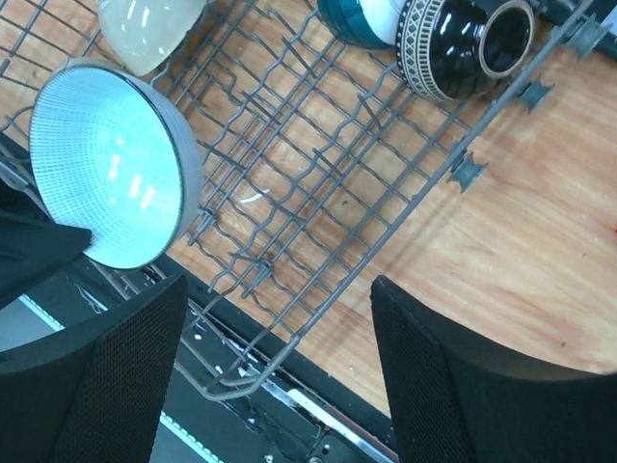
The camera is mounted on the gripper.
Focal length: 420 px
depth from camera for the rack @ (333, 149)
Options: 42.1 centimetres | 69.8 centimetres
42.1 centimetres
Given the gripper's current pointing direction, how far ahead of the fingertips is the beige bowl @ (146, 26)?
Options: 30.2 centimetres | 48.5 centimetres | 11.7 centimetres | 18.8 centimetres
30.2 centimetres
